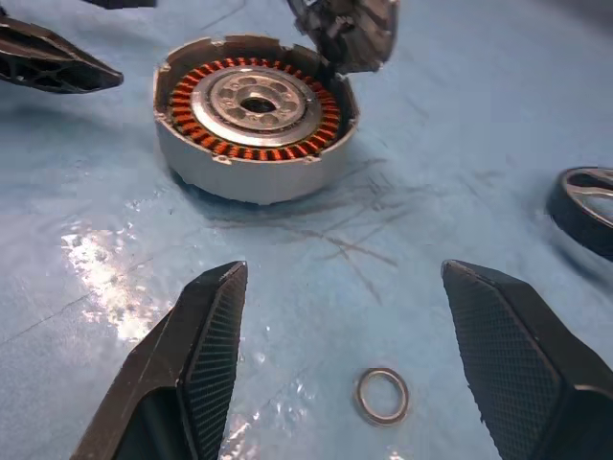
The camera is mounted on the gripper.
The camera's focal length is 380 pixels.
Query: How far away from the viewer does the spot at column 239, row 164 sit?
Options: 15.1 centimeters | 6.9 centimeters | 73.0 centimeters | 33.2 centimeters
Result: 15.1 centimeters
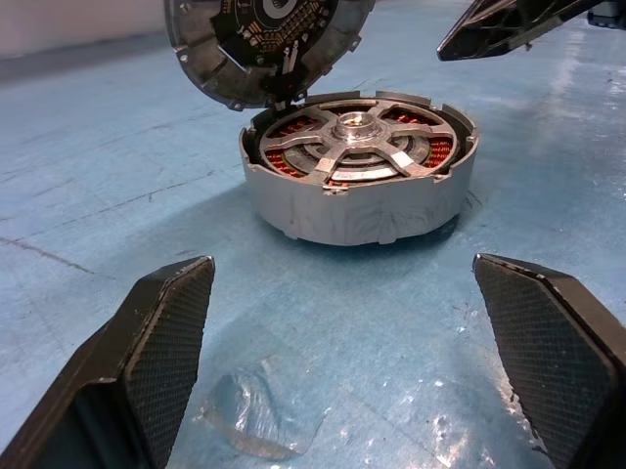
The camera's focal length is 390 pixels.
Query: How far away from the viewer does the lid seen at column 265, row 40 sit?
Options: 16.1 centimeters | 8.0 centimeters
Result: 16.1 centimeters
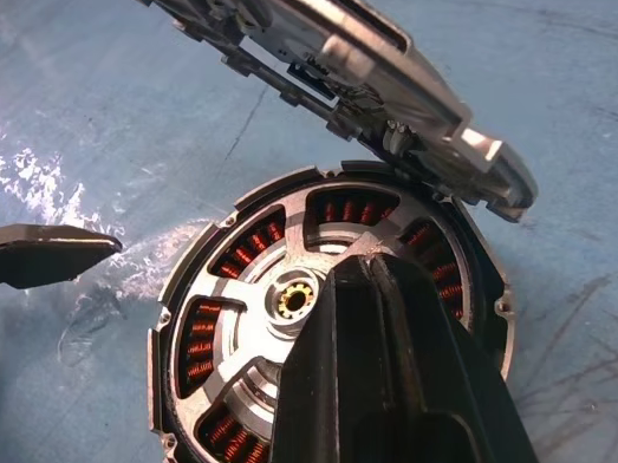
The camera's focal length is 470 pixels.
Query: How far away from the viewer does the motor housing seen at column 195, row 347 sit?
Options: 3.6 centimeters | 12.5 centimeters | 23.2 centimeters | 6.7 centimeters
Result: 12.5 centimeters
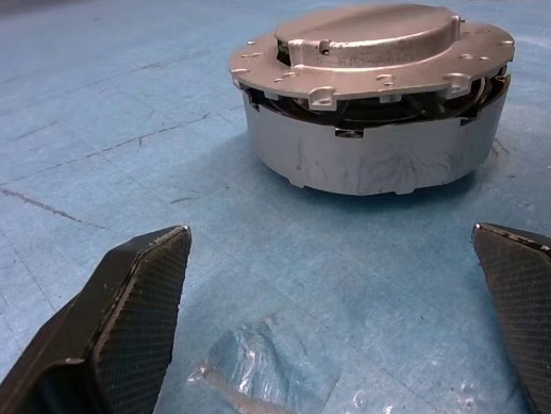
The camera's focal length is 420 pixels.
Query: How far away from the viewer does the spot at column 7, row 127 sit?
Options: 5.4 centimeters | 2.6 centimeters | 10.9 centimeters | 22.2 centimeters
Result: 22.2 centimeters
